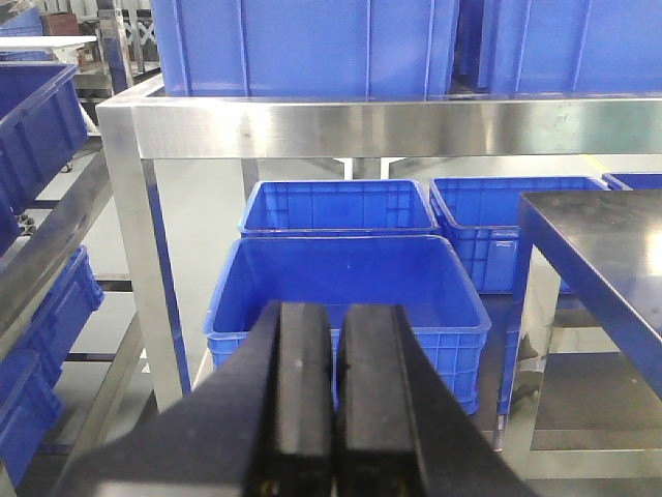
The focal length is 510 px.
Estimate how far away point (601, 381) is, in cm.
89.8
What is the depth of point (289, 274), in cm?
105.9
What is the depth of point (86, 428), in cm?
103.2
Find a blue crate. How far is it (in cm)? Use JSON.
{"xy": [389, 206], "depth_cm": 137.1}
